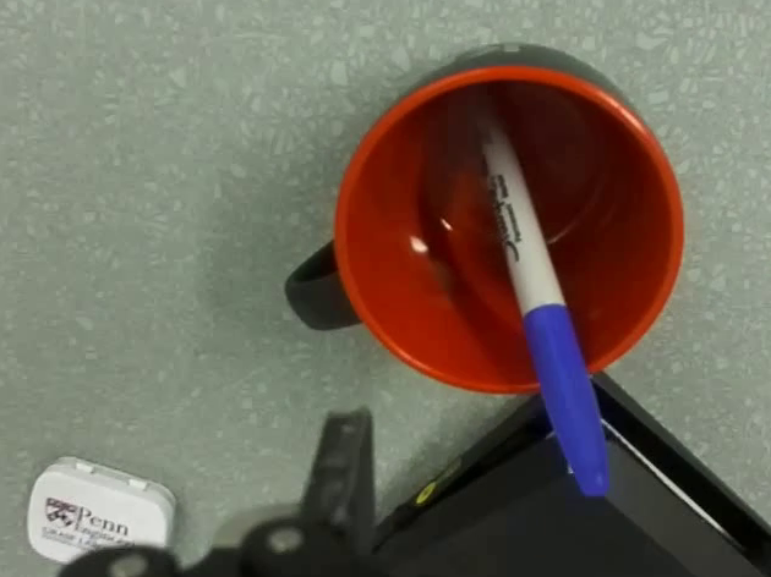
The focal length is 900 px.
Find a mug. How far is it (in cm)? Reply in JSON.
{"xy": [409, 276], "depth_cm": 27.5}
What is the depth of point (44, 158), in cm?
32.4
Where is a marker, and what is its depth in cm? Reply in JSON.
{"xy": [540, 297], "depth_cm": 24.1}
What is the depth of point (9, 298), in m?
0.352
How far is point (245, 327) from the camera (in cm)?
34.6
